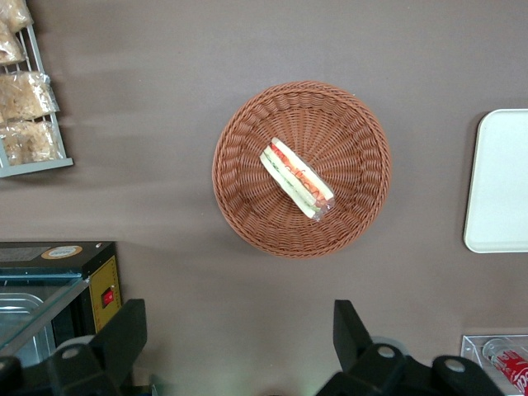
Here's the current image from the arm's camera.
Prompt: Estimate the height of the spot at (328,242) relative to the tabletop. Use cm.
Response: 4.5

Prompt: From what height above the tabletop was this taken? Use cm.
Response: 57.6

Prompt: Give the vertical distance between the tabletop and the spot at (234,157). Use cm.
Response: 2.3

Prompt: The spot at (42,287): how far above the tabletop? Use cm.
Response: 13.1

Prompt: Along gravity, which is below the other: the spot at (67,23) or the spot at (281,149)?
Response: spot at (67,23)

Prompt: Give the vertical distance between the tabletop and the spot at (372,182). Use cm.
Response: 3.8

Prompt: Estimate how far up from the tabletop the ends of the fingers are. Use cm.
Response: 42.9

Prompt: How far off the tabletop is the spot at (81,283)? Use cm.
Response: 12.5

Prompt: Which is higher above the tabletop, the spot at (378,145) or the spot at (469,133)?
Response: spot at (378,145)

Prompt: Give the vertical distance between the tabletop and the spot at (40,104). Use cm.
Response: 4.0

